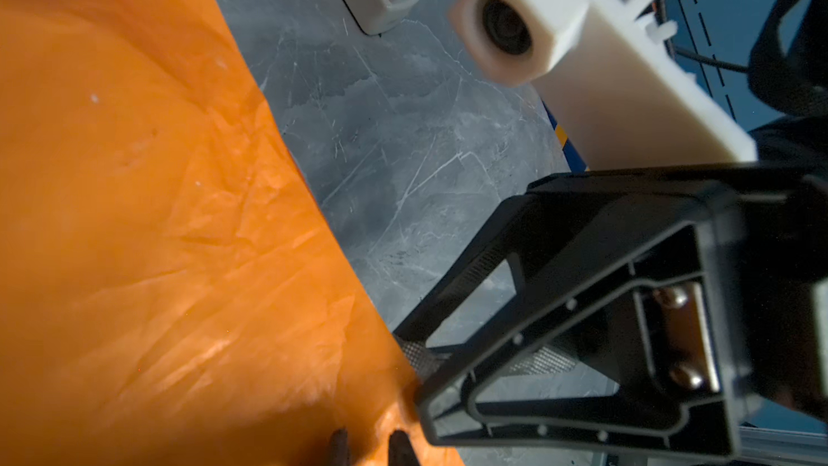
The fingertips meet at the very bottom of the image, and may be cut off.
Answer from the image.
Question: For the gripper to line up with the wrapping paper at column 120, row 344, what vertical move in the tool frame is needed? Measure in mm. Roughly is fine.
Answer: 39 mm up

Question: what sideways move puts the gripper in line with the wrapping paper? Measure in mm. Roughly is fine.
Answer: 48 mm to the left

